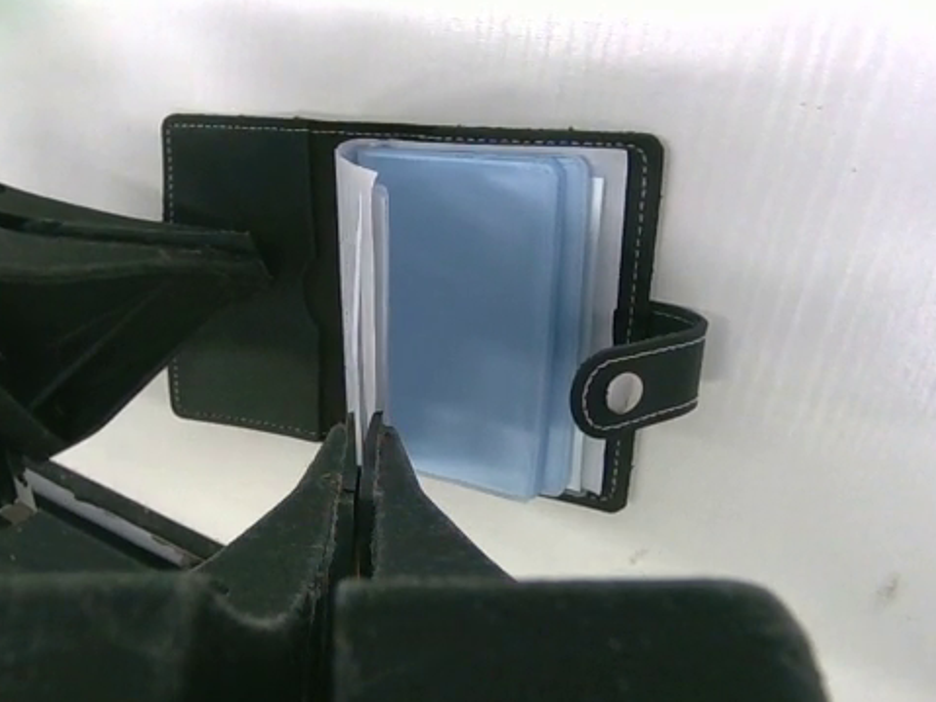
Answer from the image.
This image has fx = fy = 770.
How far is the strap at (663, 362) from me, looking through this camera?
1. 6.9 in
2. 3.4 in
1
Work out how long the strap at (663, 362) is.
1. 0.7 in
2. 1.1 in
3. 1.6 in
3
